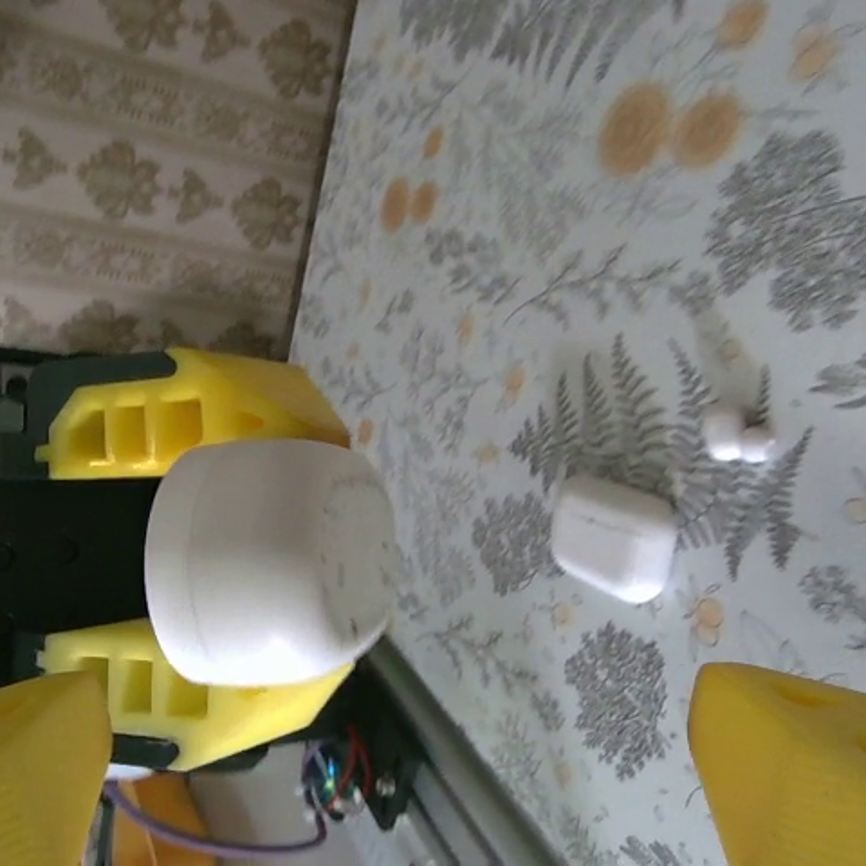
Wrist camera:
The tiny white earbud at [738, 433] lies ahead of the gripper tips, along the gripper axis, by 16 cm.
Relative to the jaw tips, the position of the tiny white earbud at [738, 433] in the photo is higher.
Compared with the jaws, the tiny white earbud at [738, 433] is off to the right.
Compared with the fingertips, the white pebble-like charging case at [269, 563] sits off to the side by 2 cm to the left.
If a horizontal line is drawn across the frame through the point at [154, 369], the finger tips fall below it.
